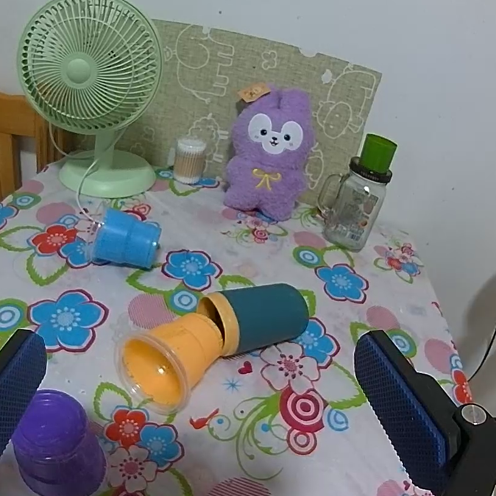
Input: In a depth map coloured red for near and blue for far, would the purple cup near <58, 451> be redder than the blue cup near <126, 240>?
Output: yes
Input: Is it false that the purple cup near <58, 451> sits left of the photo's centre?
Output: no
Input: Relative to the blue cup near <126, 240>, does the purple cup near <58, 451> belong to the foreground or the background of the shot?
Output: the foreground
